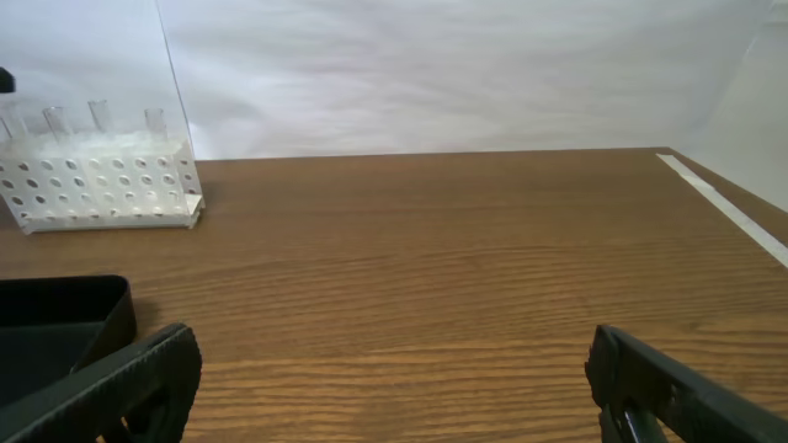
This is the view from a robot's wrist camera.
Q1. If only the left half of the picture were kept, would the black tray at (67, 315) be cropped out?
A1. No.

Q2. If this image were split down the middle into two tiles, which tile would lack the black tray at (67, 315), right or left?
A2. Right.

